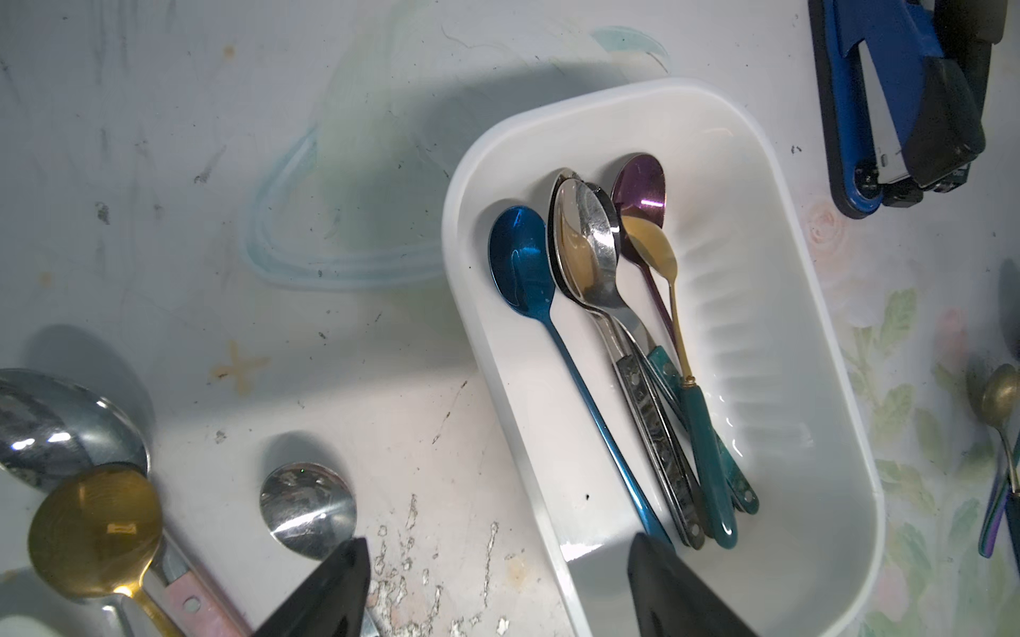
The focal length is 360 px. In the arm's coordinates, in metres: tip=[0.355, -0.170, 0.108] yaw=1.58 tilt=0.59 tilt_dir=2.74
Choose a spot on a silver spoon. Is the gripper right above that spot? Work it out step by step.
Silver spoon: pixel (306, 500)
Spot straight below the gripper: (454, 449)
Offset right in the picture ≈ -0.065 m
Offset up in the picture ≈ -0.011 m
Picture right, in the arm's axes = (cos(yaw), sin(yaw)) = (cos(1.58), sin(1.58)) = (-0.009, 1.000)
Picture up, in the arm's axes = (-sin(yaw), cos(yaw)) = (-1.000, -0.009)
Move = offset right · picture right + offset up · picture up = -0.065 · (-0.009, 1.000) + (-0.011) · (-1.000, -0.009) = (0.012, -0.065) m
Goal = tip + move = (0.355, -0.170) + (0.012, -0.065) = (0.367, -0.235) m
Distance to move = √(0.012² + (-0.065)²) = 0.066 m
Lined up (within 0.02 m)? 0.066 ≥ 0.02, so no
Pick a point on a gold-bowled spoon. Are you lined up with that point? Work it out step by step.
Gold-bowled spoon: pixel (97, 523)
Spot straight below the gripper: (454, 449)
Offset right in the picture ≈ -0.141 m
Offset up in the picture ≈ -0.015 m
Picture right, in the arm's axes = (cos(yaw), sin(yaw)) = (cos(1.58), sin(1.58)) = (-0.009, 1.000)
Picture up, in the arm's axes = (-sin(yaw), cos(yaw)) = (-1.000, -0.009)
Move = offset right · picture right + offset up · picture up = -0.141 · (-0.009, 1.000) + (-0.015) · (-1.000, -0.009) = (0.016, -0.141) m
Goal = tip + move = (0.355, -0.170) + (0.016, -0.141) = (0.371, -0.311) m
Distance to move = √(0.016² + (-0.141)²) = 0.142 m
Lined up (within 0.02 m)? 0.142 ≥ 0.02, so no
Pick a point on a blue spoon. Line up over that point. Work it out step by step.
Blue spoon: pixel (518, 259)
Spot straight below the gripper: (454, 449)
Offset right in the picture ≈ 0.028 m
Offset up in the picture ≈ 0.089 m
Picture right, in the arm's axes = (cos(yaw), sin(yaw)) = (cos(1.58), sin(1.58)) = (-0.009, 1.000)
Picture up, in the arm's axes = (-sin(yaw), cos(yaw)) = (-1.000, -0.009)
Move = offset right · picture right + offset up · picture up = 0.028 · (-0.009, 1.000) + 0.089 · (-1.000, -0.009) = (-0.089, 0.027) m
Goal = tip + move = (0.355, -0.170) + (-0.089, 0.027) = (0.266, -0.143) m
Distance to move = √((-0.089)² + 0.027²) = 0.093 m
Lined up already (within 0.02 m)? 0.093 ≥ 0.02, so no
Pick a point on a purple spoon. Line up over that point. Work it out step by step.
Purple spoon: pixel (639, 189)
Spot straight below the gripper: (454, 449)
Offset right in the picture ≈ 0.096 m
Offset up in the picture ≈ 0.129 m
Picture right, in the arm's axes = (cos(yaw), sin(yaw)) = (cos(1.58), sin(1.58)) = (-0.009, 1.000)
Picture up, in the arm's axes = (-sin(yaw), cos(yaw)) = (-1.000, -0.009)
Move = offset right · picture right + offset up · picture up = 0.096 · (-0.009, 1.000) + 0.129 · (-1.000, -0.009) = (-0.130, 0.095) m
Goal = tip + move = (0.355, -0.170) + (-0.130, 0.095) = (0.225, -0.075) m
Distance to move = √((-0.130)² + 0.095²) = 0.161 m
Lined up already (within 0.02 m)? 0.161 ≥ 0.02, so no
